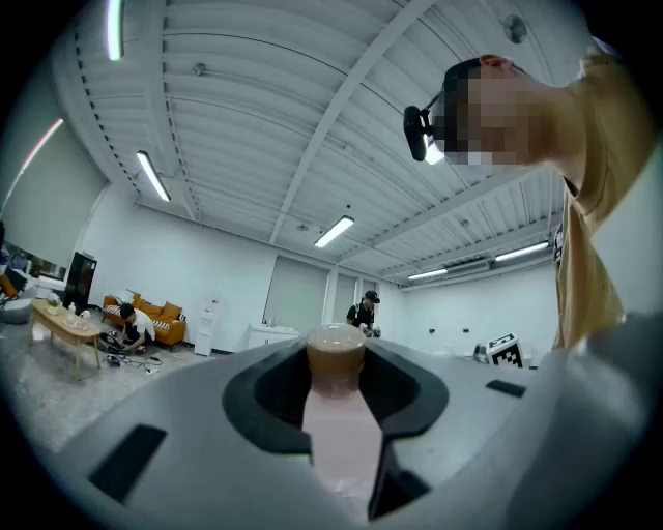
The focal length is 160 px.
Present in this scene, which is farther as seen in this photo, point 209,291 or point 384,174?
point 209,291

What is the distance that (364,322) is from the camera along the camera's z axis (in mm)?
2142

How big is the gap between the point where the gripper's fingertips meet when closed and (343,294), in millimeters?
4395

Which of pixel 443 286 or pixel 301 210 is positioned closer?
pixel 301 210

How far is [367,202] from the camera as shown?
2143 mm

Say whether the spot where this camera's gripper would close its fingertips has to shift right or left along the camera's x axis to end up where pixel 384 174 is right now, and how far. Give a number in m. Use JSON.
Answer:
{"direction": "right", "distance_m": 0.606}

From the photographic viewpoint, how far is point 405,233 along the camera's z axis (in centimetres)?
245.8

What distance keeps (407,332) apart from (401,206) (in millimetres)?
4550

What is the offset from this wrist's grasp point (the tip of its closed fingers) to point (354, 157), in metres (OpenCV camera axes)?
(0.235, -1.205, 1.373)

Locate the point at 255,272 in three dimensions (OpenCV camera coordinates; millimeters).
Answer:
(-1724, 182, 3309)

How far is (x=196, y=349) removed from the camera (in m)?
2.137

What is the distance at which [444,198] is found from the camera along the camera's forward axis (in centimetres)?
176.0

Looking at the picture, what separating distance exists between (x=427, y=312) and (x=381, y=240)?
3.352 metres

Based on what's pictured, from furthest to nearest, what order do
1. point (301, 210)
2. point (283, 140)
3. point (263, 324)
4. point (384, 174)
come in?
point (263, 324)
point (301, 210)
point (384, 174)
point (283, 140)

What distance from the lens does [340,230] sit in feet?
7.808

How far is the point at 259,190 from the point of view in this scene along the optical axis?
2122 mm

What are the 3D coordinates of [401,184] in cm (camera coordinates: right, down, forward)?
(85.8, -99.3, 172.5)

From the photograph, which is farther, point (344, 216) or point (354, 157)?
point (344, 216)

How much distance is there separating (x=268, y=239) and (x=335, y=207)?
1.878 m

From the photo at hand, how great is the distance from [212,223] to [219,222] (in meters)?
0.140

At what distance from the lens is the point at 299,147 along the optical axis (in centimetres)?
142.8

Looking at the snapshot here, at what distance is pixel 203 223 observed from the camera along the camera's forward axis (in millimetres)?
2786

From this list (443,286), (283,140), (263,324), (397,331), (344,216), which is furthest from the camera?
(397,331)

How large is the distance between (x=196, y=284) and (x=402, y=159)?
4.062 m

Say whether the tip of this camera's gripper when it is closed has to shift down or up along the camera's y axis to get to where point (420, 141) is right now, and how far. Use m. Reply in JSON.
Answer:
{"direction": "up", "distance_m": 0.343}

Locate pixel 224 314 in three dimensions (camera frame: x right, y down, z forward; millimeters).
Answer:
(-2232, 1027, 2791)

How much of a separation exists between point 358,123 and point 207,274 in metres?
3.632
